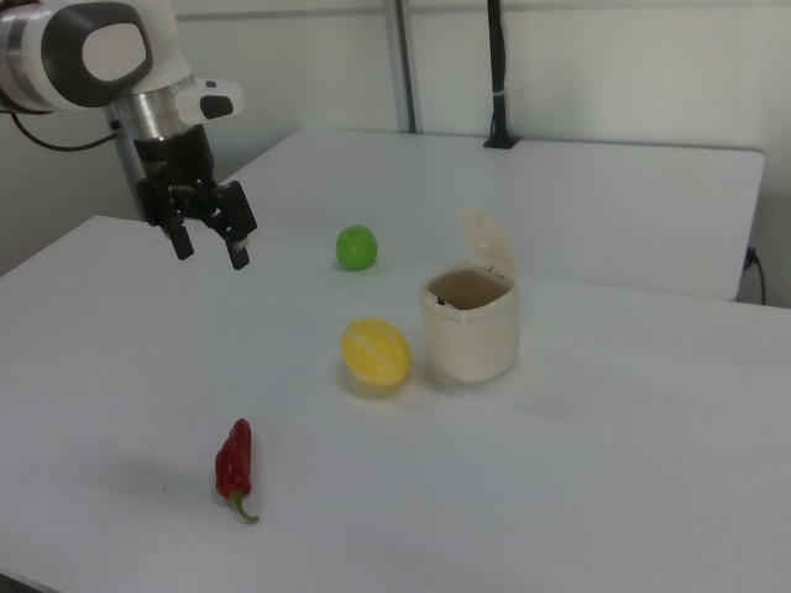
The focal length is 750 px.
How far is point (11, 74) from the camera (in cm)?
66.1
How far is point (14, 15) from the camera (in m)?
0.661
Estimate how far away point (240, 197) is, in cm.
81.7
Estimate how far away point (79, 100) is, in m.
0.667
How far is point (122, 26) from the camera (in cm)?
67.4
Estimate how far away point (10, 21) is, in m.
0.658
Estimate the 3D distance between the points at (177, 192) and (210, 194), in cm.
4.7
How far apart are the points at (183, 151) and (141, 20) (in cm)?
13.5
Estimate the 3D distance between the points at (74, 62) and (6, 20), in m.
0.081
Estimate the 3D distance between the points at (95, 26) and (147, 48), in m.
0.063
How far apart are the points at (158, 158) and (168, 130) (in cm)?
3.6
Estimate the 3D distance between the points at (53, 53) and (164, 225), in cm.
27.5
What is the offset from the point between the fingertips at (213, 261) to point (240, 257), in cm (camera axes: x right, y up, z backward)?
4.1, 0.2, 4.1
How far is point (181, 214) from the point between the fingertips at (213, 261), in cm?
6.9
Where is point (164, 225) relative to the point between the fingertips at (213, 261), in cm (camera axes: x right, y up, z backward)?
-5.4, 4.2, 1.0
